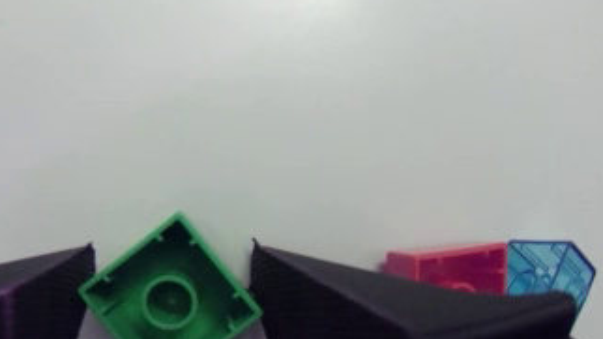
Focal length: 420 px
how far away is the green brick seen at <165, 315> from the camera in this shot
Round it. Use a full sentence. The green brick seen at <165, 315> is at a depth of 10 centimetres.
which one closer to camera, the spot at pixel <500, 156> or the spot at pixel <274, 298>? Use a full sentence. Between the spot at pixel <274, 298> and the spot at pixel <500, 156>, the nearer to the camera turns out to be the spot at pixel <274, 298>.
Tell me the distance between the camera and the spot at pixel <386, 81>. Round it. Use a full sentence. In this image, the depth of the spot at pixel <386, 81> is roughly 13 centimetres.
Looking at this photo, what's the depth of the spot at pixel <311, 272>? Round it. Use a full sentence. The spot at pixel <311, 272> lies at roughly 8 centimetres from the camera.
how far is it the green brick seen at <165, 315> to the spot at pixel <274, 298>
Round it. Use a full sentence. The Euclidean distance from the green brick seen at <165, 315> to the spot at pixel <274, 298> measures 3 centimetres.
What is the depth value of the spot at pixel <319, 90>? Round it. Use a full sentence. The scene depth at the spot at pixel <319, 90> is 13 centimetres.
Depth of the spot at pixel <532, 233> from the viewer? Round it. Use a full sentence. Along the camera's viewing axis, the spot at pixel <532, 233> is 14 centimetres out.
